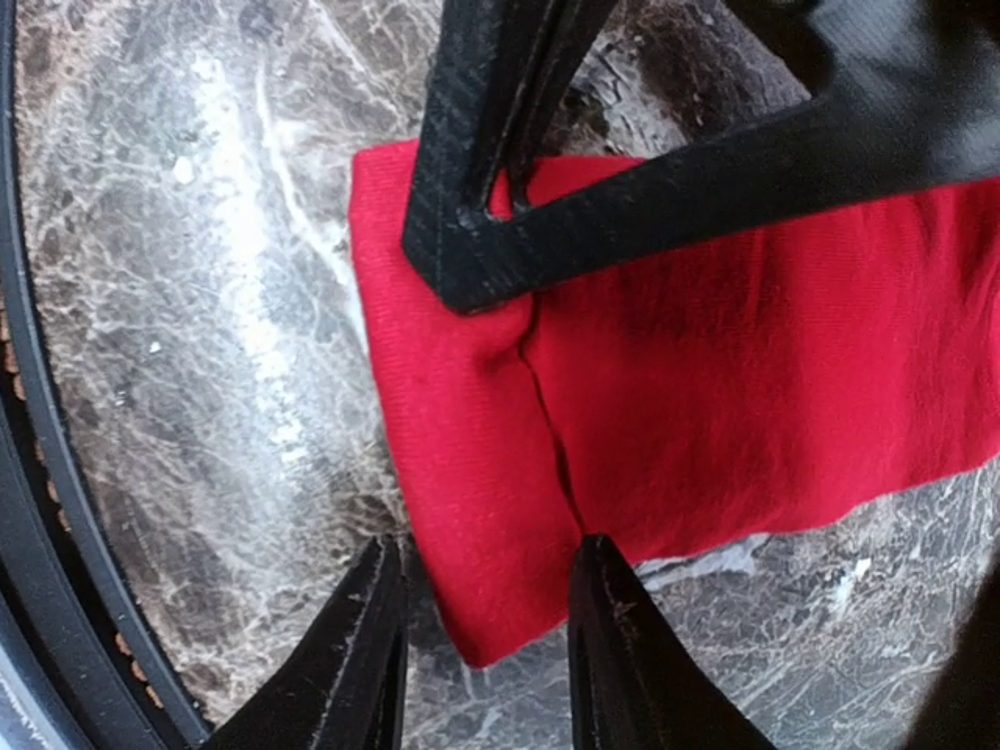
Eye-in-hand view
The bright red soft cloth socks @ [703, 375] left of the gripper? nope
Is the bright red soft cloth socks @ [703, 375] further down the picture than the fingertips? Nope.
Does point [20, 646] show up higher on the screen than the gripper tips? Nope.
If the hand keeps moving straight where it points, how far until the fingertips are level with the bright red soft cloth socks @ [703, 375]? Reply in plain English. In the pointing direction, the distance still to close between the jaws and the bright red soft cloth socks @ [703, 375] is 1.0 in.
